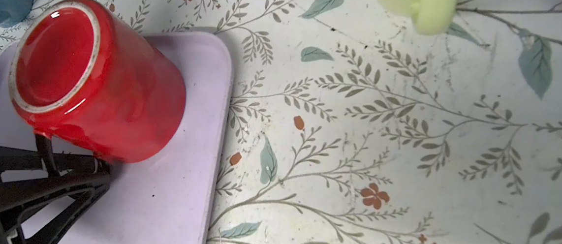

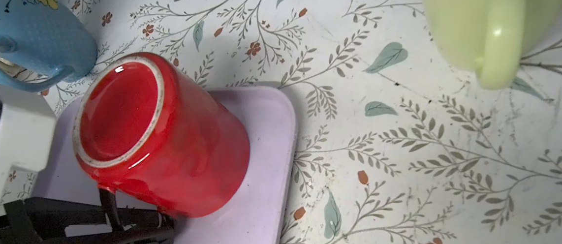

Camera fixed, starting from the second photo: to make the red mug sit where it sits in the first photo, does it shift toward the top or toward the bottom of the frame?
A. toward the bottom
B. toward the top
B
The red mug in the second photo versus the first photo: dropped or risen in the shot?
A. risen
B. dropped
B
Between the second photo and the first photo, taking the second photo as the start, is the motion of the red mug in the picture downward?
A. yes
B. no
B
